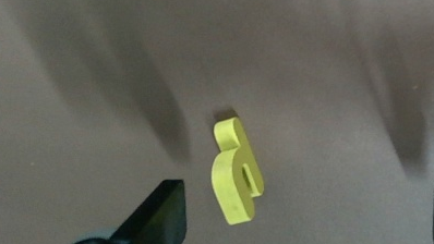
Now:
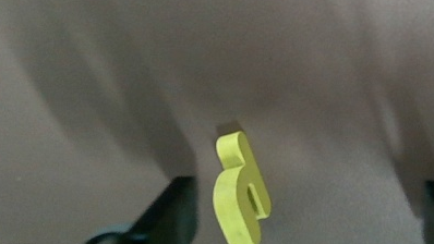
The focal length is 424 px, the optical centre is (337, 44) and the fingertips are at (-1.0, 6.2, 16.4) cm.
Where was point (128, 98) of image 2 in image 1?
[130, 83]
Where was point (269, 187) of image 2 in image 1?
[262, 167]
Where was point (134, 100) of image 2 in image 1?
[137, 85]
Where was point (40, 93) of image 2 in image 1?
[50, 77]
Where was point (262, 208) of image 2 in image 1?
[255, 187]
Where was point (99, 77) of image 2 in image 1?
[105, 64]
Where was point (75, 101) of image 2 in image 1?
[82, 85]
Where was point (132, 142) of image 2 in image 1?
[134, 123]
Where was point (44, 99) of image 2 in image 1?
[53, 83]
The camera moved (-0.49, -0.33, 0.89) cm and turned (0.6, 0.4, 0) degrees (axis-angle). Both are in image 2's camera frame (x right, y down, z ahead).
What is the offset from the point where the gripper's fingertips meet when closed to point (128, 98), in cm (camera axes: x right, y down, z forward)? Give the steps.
Match in image 1: (130, 83)
Lens distortion: small, but the point shifts too little to triangulate reliably
Estimated depth ≈ 14.7 cm
Right of the camera = (x - centre x) * depth / focal length = (128 - 337) * 14.7 / 424 = -7.2 cm
Down from the camera = (y - centre y) * depth / focal length = (98 - 44) * 14.7 / 424 = 1.9 cm
From the fingertips = (right, down, depth) - fingertips = (-7.2, 1.9, 14.7) - (-1.0, 6.2, 16.4) = (-6.2, -4.3, -1.7) cm
Between the fingers? no
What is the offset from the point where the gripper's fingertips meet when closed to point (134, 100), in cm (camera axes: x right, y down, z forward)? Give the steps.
Match in image 1: (137, 85)
Lens distortion: small, but the point shifts too little to triangulate reliably
Estimated depth ≈ 14.7 cm
Right of the camera = (x - centre x) * depth / focal length = (134 - 337) * 14.7 / 424 = -7.0 cm
Down from the camera = (y - centre y) * depth / focal length = (100 - 44) * 14.7 / 424 = 1.9 cm
From the fingertips = (right, down, depth) - fingertips = (-7.0, 1.9, 14.7) - (-1.0, 6.2, 16.4) = (-6.0, -4.3, -1.7) cm
Between the fingers? no
